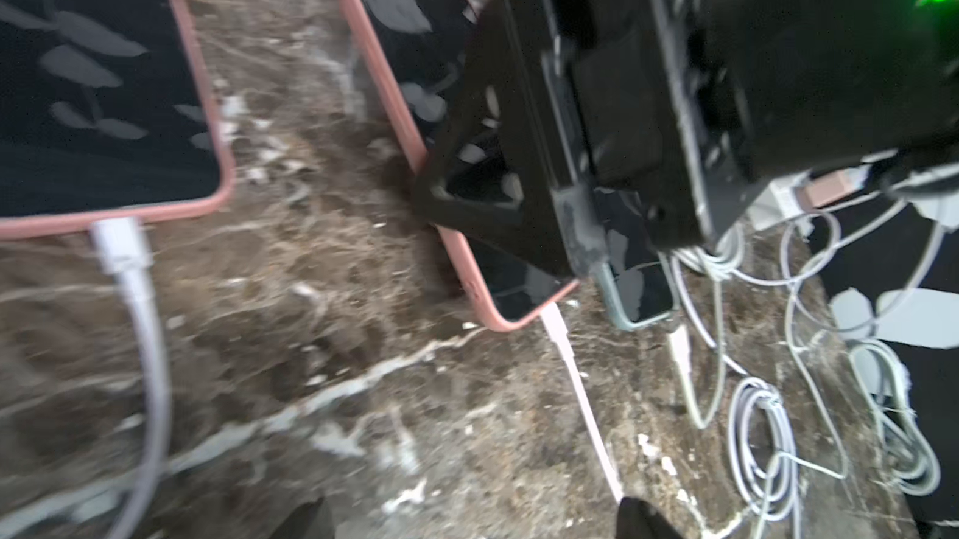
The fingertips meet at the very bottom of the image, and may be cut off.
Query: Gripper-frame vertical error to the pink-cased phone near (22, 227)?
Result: Up: 0.049 metres.
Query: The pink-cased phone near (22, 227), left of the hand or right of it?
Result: Left.
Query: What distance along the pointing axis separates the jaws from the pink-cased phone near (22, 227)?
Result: About 0.050 metres.
